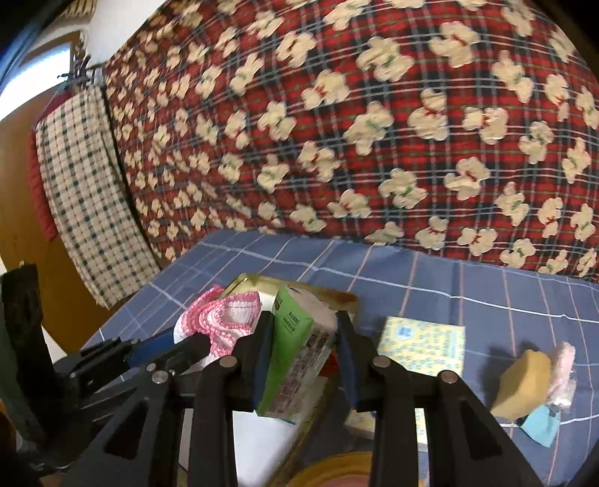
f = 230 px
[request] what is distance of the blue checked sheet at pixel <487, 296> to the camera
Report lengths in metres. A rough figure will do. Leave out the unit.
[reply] 0.26
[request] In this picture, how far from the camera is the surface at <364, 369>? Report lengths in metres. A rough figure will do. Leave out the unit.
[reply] 0.07
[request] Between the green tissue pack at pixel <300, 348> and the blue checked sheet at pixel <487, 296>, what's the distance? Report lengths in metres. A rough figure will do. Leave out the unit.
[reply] 0.33
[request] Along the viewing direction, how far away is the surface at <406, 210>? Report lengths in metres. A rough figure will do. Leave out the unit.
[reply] 0.35
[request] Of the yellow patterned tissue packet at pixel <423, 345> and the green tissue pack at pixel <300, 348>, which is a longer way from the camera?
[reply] yellow patterned tissue packet
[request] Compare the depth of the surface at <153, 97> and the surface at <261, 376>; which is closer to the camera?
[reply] surface at <261, 376>
